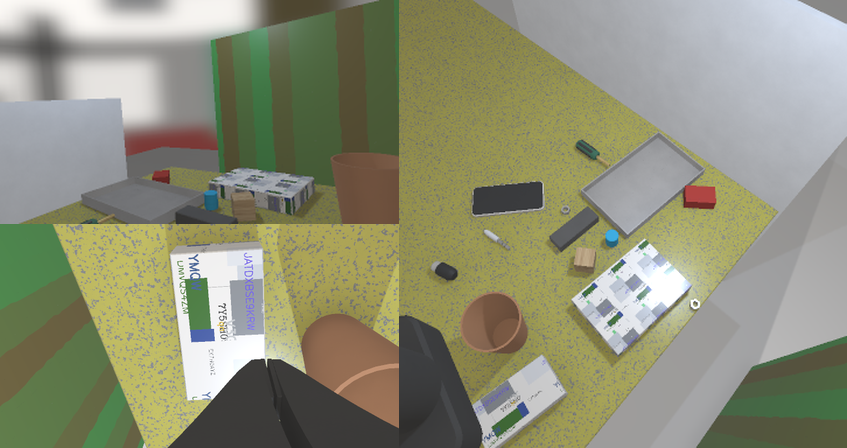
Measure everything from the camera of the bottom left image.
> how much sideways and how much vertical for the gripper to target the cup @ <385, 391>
Right: 0.112m and down: 0.078m
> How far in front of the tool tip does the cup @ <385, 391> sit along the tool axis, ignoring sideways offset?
Around 0.097m
